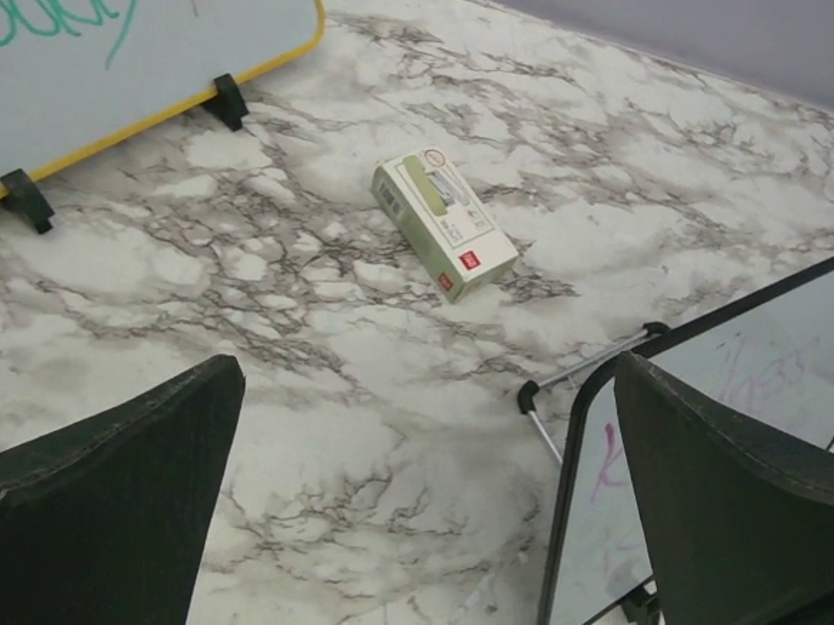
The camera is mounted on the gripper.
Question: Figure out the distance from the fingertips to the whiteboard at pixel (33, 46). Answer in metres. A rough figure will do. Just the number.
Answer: 0.35

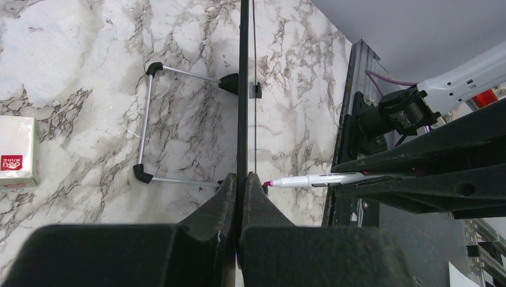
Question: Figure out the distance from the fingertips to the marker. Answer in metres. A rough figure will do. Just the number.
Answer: 0.08

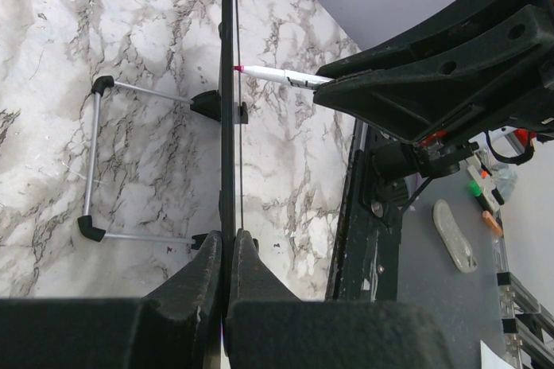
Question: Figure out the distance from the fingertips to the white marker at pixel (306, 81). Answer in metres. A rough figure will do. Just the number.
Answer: 0.14

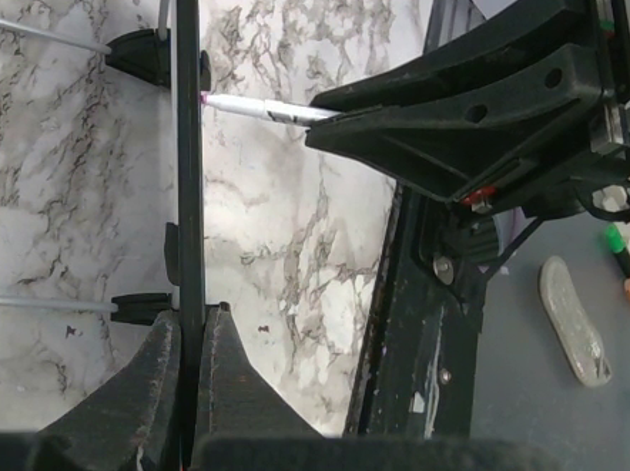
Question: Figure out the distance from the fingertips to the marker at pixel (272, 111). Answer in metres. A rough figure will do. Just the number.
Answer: 0.17

